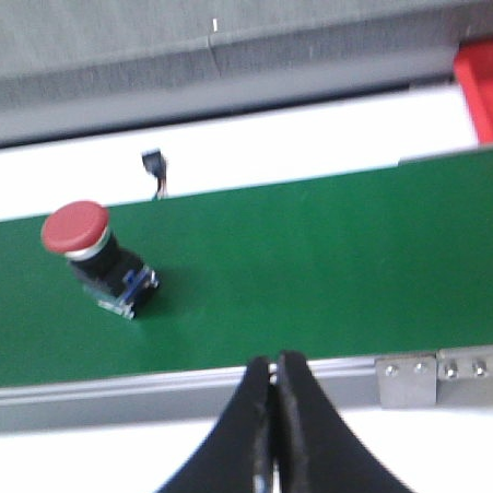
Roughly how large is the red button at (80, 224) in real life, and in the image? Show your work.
Real size ≈ 3.6 cm
Opposite edges: (42, 233), (107, 219)
Apparent size = sqrt((107 - 42)^2 + (233 - 219)^2) = 66 px
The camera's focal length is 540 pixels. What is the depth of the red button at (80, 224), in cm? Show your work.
Depth = focal length * real size / apparent size = 540 * 3.6 / 66 = 29.5 cm
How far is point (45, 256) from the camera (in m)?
0.390
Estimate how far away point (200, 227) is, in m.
0.377
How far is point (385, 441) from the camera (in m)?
0.330
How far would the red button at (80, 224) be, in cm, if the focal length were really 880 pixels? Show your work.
Depth = focal length * real size / apparent size = 880 * 3.6 / 66 = 48.0 cm
